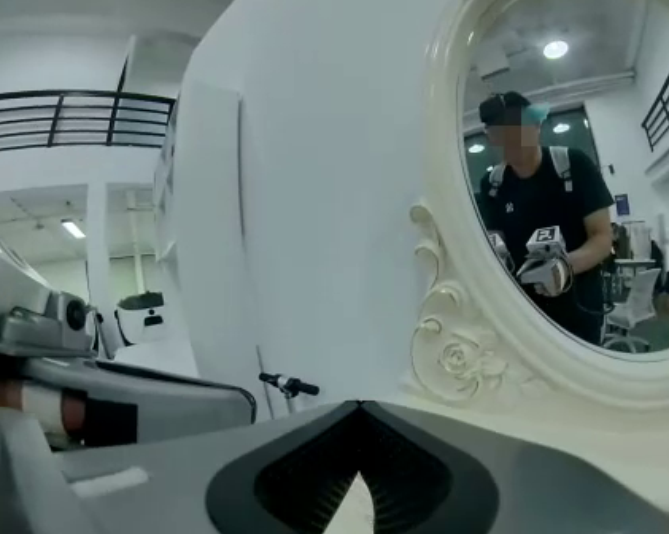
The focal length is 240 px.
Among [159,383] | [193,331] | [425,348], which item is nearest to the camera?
[159,383]

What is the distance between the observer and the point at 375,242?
0.47m

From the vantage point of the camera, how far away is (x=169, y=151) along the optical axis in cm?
94.2

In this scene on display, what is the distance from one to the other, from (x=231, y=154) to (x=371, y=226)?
0.73 metres

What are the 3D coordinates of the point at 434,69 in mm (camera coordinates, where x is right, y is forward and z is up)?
(138, 286, 299)

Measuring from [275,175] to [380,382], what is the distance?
653mm

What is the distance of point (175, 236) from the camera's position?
2.514 ft

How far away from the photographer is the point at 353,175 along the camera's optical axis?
0.49 metres

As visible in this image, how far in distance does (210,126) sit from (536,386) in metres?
1.19

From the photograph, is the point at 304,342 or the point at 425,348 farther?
the point at 304,342

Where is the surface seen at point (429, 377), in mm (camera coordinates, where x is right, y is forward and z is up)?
(151, 342, -177)

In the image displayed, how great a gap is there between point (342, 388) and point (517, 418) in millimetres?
421

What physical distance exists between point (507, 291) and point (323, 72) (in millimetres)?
652

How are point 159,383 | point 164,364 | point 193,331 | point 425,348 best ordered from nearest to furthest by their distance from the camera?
point 159,383 < point 425,348 < point 193,331 < point 164,364

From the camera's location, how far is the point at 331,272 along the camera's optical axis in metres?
0.57

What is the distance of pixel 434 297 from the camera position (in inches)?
13.02

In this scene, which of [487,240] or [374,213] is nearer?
[487,240]

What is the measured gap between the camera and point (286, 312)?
73.6cm

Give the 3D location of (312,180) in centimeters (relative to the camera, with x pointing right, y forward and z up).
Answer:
(-5.8, 59.9, 21.9)

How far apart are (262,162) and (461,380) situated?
83.3 cm

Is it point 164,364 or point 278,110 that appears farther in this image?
point 164,364

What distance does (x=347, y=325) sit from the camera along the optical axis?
0.55 m

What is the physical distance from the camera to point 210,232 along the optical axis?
0.84 metres
